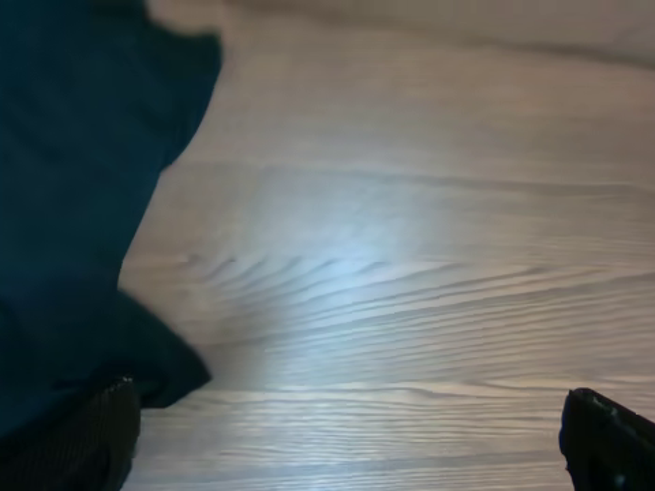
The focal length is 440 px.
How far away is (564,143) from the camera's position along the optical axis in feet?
1.622

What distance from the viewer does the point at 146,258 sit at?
40.6cm

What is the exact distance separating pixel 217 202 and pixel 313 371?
0.183 meters

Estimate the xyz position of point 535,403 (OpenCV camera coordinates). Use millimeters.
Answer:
(221, 168, 456)

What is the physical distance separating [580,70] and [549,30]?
0.267 ft

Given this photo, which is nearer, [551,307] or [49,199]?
[49,199]

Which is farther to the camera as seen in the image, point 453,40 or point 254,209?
point 453,40

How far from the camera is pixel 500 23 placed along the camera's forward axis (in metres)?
0.454

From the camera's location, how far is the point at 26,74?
1.249ft

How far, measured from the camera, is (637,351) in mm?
483

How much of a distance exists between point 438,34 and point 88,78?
0.349m

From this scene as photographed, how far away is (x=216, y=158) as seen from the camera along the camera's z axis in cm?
42.6

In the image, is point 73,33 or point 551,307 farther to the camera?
point 551,307

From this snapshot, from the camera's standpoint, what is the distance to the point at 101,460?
0.085 metres

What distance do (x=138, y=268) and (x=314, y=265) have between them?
6.22 inches

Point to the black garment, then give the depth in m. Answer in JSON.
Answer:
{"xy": [25, 205], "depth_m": 0.376}

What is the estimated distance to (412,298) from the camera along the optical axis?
444mm

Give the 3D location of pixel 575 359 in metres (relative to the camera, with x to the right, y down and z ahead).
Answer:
(0.273, 0.125, 0.469)
